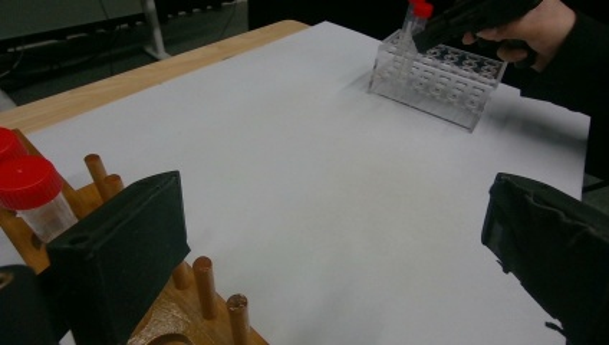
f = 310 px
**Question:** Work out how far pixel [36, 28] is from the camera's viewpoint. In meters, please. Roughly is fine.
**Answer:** The depth is 1.31 meters.

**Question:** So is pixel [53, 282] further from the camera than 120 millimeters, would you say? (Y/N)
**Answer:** N.

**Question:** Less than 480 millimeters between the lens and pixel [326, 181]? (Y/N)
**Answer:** Y.

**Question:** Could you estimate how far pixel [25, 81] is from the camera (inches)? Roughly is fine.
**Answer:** It's about 56 inches away.

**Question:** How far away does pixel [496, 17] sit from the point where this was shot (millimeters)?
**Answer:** Estimated at 338 millimeters.

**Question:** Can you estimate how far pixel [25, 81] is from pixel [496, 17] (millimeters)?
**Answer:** Roughly 1877 millimeters in a straight line.

